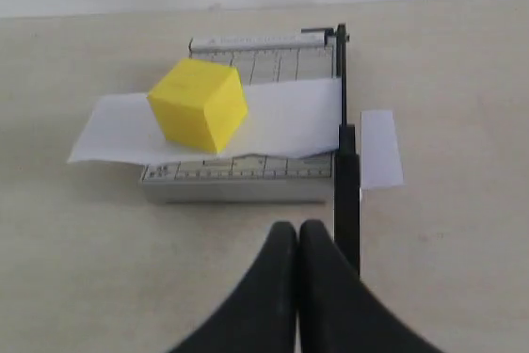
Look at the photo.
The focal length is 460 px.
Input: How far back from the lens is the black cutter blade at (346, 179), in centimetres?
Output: 36 cm.
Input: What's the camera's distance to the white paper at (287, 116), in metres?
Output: 0.46 m.
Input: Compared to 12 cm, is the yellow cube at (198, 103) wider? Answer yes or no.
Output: No.
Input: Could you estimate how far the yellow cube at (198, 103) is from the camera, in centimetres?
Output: 40 cm.
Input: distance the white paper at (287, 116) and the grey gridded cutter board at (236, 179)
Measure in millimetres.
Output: 87 mm.
